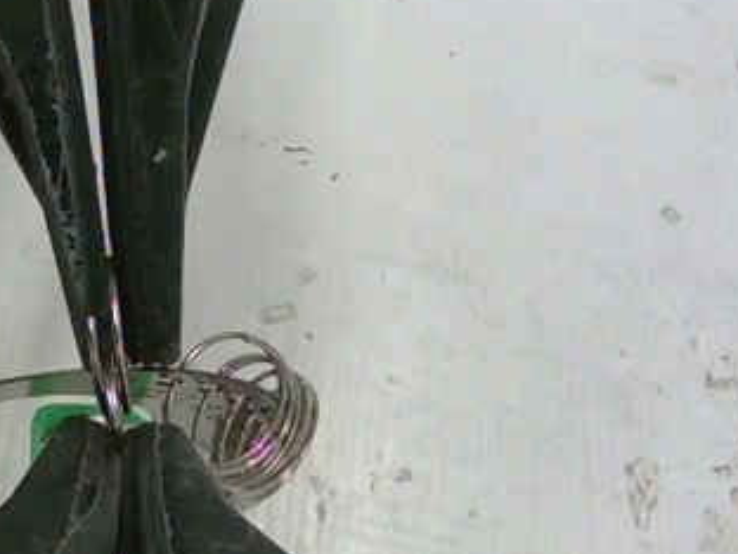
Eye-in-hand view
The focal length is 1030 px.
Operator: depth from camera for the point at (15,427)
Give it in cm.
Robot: About 29.1 cm.
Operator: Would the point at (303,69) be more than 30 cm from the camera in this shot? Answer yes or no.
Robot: Yes.
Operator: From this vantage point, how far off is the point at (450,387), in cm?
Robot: About 33.5 cm.
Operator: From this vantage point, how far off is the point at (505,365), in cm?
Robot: About 34.3 cm.
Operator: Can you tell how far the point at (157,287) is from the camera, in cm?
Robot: About 14.2 cm.
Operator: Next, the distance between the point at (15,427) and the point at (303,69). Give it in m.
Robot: About 0.166 m.
